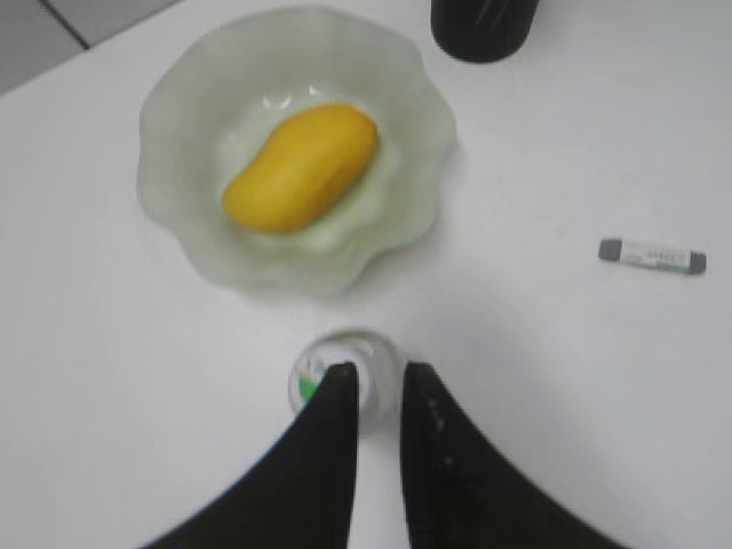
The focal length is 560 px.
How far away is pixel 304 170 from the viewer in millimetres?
368

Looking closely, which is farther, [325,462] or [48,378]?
[48,378]

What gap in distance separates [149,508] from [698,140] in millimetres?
455

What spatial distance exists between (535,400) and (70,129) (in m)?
0.402

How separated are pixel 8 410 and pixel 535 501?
0.425m

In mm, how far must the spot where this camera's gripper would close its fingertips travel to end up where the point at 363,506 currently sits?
271

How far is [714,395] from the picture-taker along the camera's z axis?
14.33 inches

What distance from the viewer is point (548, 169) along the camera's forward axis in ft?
1.346

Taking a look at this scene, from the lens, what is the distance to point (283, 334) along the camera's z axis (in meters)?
0.392

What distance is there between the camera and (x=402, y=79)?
0.389 meters

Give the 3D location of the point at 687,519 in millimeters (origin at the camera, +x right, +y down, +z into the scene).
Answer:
(197, 162, 346)

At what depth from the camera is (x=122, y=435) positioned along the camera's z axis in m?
0.382

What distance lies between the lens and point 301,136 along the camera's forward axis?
0.372 meters

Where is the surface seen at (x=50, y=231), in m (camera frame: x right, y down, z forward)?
(-0.236, -0.017, 0.425)

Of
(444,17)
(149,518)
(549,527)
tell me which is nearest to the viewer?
(549,527)

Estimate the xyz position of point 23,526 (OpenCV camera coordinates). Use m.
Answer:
(-0.224, 0.179, 0.371)

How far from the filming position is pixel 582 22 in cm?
43.8

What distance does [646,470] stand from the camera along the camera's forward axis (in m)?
0.355

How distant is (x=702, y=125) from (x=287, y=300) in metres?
0.325

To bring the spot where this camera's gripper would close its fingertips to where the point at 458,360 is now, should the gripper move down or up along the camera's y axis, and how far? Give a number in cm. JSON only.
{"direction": "down", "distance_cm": 3.7}

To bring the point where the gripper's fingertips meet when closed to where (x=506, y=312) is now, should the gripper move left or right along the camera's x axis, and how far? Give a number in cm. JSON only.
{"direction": "right", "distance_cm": 9.3}

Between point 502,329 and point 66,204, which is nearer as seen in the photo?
point 502,329

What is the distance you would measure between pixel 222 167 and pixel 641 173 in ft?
0.998

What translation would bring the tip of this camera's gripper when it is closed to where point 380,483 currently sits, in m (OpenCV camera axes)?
(0.006, 0.112, 0.243)

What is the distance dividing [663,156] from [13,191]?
1.595 ft

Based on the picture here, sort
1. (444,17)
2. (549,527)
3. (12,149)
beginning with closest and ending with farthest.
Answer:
(549,527)
(444,17)
(12,149)
